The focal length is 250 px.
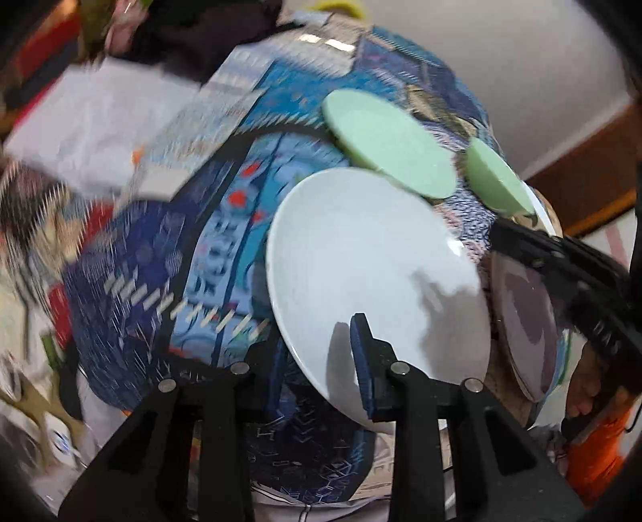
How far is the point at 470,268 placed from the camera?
0.19 metres

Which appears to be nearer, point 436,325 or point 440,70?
point 436,325

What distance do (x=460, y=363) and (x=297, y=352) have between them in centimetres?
12.3

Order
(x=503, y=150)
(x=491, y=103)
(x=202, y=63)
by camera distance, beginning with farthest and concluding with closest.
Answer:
(x=503, y=150), (x=491, y=103), (x=202, y=63)

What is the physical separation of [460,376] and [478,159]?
0.863 feet

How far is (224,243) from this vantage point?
147mm

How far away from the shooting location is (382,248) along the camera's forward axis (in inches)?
6.87

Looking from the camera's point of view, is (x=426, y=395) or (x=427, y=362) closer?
(x=426, y=395)

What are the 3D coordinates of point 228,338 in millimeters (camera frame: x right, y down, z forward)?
(-52, 44, 125)

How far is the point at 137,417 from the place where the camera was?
0.150 ft

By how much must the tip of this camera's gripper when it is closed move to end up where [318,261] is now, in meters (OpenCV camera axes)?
(-0.001, -0.034, 0.013)

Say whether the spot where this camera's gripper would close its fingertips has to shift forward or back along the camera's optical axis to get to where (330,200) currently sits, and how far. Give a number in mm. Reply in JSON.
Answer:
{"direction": "forward", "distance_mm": 31}

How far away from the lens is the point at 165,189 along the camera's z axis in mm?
159

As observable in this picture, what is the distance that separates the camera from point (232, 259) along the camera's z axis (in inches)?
5.64

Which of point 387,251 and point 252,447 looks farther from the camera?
point 387,251

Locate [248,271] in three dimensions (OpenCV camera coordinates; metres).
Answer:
(-0.043, 0.007, 0.141)

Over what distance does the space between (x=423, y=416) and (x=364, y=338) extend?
0.152 feet

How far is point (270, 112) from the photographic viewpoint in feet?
0.78

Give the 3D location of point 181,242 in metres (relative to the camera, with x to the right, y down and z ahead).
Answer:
(-0.091, -0.011, 0.142)

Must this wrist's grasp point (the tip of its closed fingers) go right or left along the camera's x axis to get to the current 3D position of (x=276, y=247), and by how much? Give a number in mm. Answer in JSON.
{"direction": "left", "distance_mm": 23}

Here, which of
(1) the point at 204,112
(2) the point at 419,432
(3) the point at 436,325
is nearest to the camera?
(2) the point at 419,432

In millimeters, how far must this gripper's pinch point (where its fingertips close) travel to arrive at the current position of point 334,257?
43

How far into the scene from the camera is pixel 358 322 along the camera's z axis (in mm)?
110

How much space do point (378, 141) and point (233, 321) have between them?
241 mm

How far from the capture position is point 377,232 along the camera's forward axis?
177 mm

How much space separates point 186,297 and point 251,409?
3.62 inches
